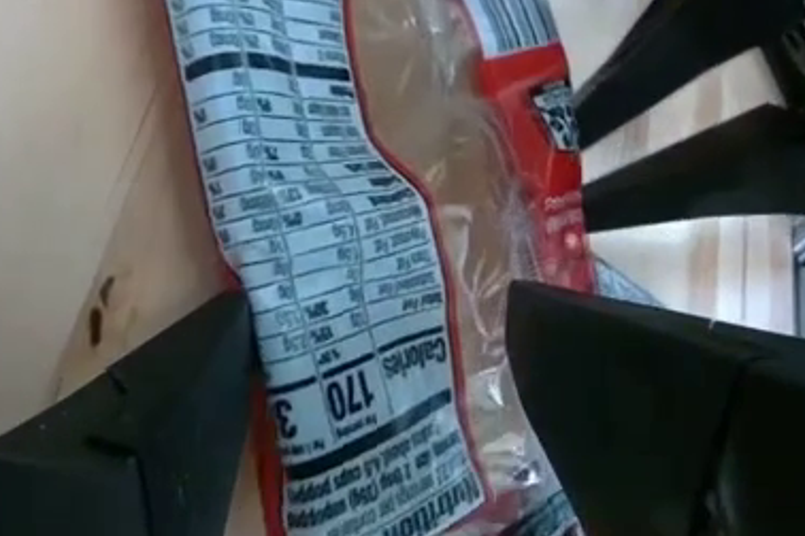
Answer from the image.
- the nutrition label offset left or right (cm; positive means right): -0.9
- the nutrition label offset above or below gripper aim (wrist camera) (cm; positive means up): 1.4
